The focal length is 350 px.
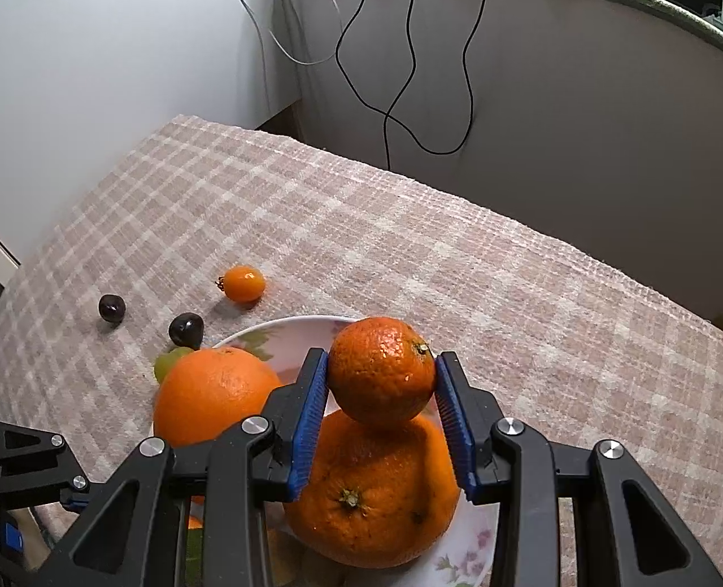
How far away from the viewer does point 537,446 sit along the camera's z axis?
0.068 metres

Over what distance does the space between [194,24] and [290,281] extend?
48.2 centimetres

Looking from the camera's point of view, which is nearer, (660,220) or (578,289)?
(578,289)

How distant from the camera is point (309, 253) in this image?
0.832 feet

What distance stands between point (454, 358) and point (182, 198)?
0.313 m

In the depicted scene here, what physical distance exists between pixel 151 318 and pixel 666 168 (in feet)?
2.053

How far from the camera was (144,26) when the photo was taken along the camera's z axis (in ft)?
1.028

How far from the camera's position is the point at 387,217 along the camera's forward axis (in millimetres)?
265

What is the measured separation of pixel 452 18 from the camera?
0.351 metres

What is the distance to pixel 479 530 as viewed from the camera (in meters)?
0.121

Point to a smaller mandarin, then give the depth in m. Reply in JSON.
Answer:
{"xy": [382, 370], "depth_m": 0.106}

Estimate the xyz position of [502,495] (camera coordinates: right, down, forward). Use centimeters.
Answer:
(3.1, 4.7, 6.5)

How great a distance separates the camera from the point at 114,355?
219mm

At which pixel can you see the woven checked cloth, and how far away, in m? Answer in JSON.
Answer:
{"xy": [432, 231], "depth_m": 0.252}

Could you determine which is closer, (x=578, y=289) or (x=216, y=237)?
(x=578, y=289)

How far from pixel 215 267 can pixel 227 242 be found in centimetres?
2.6

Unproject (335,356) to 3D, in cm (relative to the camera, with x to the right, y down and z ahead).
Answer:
(-0.9, 2.1, 11.5)

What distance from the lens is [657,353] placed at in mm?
174

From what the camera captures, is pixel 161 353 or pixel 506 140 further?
pixel 506 140
